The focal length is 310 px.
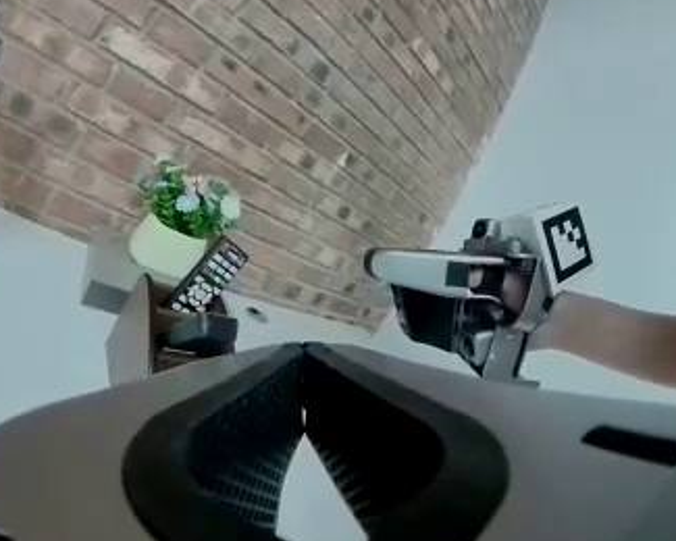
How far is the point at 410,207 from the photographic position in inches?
37.04

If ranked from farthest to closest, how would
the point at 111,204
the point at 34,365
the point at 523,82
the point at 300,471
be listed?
the point at 523,82 > the point at 111,204 > the point at 300,471 > the point at 34,365

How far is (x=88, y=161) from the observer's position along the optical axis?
1.328 feet

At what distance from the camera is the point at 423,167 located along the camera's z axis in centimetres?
88.8

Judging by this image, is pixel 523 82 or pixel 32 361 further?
pixel 523 82

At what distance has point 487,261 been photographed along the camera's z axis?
0.769 ft

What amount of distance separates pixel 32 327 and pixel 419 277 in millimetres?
408

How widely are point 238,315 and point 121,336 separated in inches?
13.07

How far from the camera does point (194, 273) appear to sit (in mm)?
341

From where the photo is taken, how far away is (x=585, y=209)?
819 millimetres

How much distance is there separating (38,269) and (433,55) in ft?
3.214

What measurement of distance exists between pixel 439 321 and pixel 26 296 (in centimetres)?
46.7

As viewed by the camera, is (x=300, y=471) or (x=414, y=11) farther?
(x=414, y=11)

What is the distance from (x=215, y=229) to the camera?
1.644 ft

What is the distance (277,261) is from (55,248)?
46.7 centimetres

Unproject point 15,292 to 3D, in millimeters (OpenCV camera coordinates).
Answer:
(-390, 52, 280)

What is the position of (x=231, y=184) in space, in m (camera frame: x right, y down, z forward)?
(-0.210, -0.167, 0.580)

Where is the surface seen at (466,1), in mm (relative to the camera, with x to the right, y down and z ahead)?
(408, -756, 677)

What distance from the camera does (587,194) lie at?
81.9 centimetres

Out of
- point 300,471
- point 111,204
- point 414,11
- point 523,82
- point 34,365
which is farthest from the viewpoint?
point 523,82

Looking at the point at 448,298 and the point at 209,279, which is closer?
the point at 448,298

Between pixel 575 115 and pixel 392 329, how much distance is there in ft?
3.184

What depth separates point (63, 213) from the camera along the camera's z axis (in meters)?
0.420
